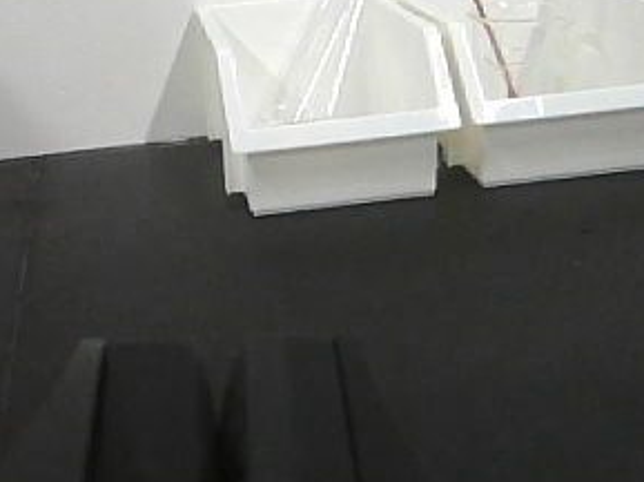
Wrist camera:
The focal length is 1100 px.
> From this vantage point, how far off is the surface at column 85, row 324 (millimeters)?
611 millimeters
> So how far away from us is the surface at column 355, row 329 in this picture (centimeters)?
59.4 centimeters
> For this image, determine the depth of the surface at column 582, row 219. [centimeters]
71.7 centimeters
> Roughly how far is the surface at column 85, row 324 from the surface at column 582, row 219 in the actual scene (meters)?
0.319 meters
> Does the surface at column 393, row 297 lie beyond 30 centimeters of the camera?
yep
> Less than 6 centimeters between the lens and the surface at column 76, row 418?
nope
